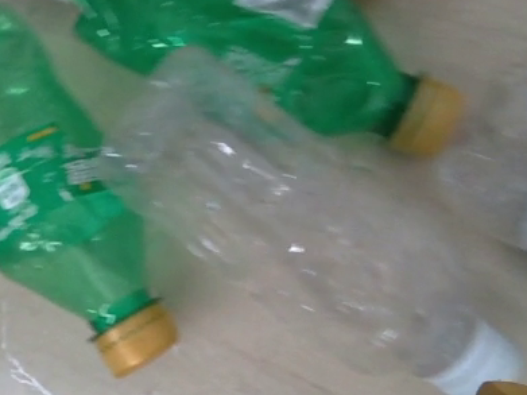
> After spinning the image half a turn, is the tan cap at (x=143, y=335) on the right-hand side?
Yes.
> A hand reaching in from which edge of the photo is more likely to knock the tan cap at (x=143, y=335), right or left?
Left.
